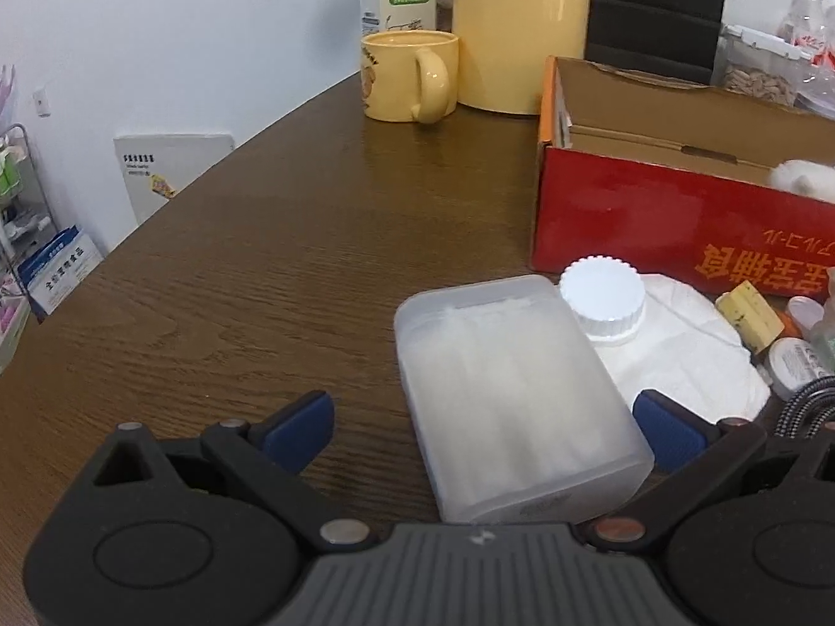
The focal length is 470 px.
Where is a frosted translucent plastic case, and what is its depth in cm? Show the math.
Pixel: (519, 399)
Endpoints: (415, 430), (610, 377)
Size in pixels = sqrt((610 - 415)^2 + (430 - 377)^2) = 202 px
True size ≈ 6.1 cm
Distance = focal length * true size / size in pixels = 470 * 6.1 / 202 = 14.2 cm
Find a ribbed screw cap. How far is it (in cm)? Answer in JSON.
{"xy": [604, 299], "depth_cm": 18.8}
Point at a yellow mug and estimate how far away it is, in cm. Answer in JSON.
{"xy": [408, 75], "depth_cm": 38.5}
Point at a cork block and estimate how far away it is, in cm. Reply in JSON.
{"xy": [749, 314], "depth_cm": 19.1}
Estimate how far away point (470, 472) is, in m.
0.119
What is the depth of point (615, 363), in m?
0.184
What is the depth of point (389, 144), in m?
0.376
